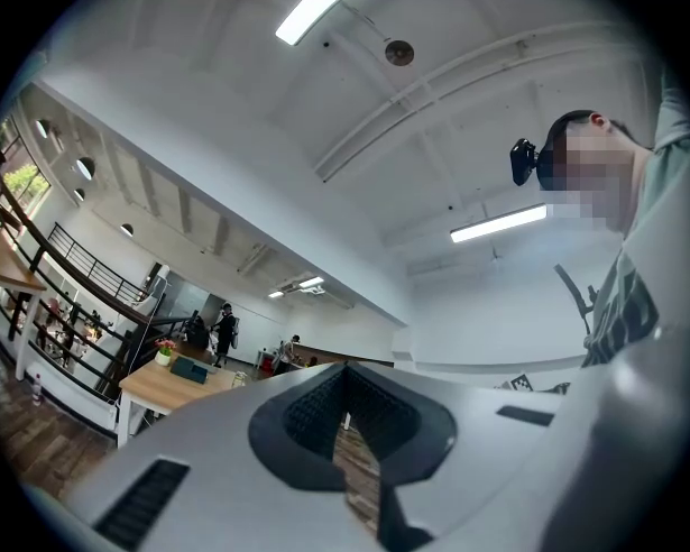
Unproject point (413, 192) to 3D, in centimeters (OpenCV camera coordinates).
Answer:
(97.4, -119.1, 217.9)

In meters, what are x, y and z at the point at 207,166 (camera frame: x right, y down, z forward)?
(-1.347, -1.081, 1.208)

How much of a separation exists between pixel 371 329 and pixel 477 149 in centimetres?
391.2

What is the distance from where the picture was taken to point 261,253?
451.0 cm

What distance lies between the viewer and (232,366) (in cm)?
455.8

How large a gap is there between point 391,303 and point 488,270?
6.366 feet

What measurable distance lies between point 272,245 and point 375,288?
5.265ft

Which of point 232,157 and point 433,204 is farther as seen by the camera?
point 433,204

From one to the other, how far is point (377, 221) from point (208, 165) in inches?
97.74

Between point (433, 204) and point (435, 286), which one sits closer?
point (433, 204)

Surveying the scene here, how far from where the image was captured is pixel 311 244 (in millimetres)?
1914

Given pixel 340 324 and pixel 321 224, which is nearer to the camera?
pixel 321 224

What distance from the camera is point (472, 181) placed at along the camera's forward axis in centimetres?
175.8

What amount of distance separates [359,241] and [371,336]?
2.442 meters

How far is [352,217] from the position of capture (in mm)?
2544

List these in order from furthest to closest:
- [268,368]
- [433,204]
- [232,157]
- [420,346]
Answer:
[268,368] → [420,346] → [433,204] → [232,157]

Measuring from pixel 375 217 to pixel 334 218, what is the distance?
81.6cm

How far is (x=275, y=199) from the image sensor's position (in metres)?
1.701

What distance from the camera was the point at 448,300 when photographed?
2.869 m

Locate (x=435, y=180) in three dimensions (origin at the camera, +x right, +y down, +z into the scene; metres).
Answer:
(1.208, -1.276, 1.926)

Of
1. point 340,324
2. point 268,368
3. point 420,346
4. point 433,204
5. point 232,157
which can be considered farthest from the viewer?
point 268,368

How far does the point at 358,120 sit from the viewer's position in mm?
1604

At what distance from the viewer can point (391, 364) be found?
10.708 ft
